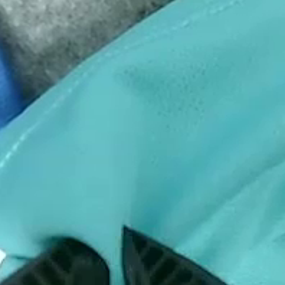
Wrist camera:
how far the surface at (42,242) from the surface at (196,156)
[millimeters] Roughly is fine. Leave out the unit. 41
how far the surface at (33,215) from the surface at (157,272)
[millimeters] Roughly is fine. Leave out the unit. 29
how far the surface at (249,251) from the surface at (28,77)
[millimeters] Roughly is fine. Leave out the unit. 78
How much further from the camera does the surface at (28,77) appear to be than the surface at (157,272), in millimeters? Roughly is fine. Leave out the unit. 67
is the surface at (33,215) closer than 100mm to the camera no
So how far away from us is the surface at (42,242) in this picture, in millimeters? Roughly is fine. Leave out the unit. 129
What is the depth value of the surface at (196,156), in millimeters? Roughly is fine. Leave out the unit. 148
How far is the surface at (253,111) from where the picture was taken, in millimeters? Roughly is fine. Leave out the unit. 150
